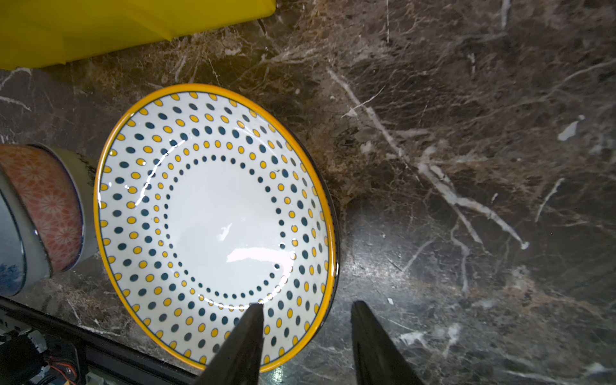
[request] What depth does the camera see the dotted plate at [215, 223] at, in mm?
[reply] 188
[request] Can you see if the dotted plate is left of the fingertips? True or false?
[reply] True.
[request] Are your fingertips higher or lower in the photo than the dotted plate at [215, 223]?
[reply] Lower.
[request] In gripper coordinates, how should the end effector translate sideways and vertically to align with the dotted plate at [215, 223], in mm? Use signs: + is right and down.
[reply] (-79, 21)
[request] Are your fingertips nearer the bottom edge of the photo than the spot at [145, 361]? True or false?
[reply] False.
